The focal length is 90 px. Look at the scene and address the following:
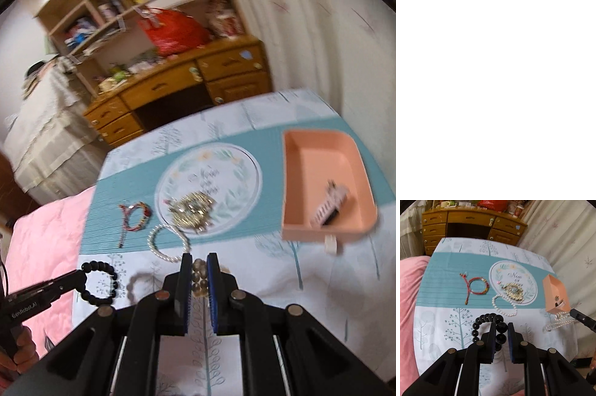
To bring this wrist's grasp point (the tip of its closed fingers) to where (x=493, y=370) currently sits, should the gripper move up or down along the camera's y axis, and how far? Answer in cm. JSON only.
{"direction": "down", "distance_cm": 14.3}

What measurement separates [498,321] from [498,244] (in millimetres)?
438

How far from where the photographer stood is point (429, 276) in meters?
0.235

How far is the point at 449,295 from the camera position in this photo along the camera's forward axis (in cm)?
23.5

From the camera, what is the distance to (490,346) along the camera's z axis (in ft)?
0.232

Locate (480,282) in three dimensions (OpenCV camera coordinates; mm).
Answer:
(-56, -48, 286)

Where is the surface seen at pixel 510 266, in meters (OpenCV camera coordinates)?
(0.053, -0.131, 0.371)

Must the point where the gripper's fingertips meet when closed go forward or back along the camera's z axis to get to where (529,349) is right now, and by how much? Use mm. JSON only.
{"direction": "back", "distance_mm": 67}

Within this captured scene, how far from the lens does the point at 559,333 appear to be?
0.990 ft

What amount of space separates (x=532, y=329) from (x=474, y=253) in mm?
359

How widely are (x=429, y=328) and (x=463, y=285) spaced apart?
0.516 ft

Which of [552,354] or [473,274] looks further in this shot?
[473,274]

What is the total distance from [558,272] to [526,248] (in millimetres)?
447

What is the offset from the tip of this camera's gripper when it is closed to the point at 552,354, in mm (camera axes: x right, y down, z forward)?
(39, 2, -77)

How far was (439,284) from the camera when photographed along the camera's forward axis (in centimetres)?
23.8

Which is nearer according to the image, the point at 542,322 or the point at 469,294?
the point at 469,294

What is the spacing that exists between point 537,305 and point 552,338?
14.3 centimetres

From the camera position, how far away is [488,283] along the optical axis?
0.295 m

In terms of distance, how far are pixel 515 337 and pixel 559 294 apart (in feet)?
1.494

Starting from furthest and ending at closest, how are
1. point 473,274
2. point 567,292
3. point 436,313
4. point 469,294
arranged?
point 567,292 → point 473,274 → point 469,294 → point 436,313

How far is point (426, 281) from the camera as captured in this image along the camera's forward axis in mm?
226

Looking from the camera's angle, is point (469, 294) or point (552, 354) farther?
point (469, 294)

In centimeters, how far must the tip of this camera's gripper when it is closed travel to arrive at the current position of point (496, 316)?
1.7

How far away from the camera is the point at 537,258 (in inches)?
19.83

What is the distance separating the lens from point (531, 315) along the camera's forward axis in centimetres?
29.5

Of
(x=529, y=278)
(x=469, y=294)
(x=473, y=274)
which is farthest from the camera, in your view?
(x=529, y=278)

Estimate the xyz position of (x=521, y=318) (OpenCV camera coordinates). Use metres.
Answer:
(0.074, 0.064, 0.277)
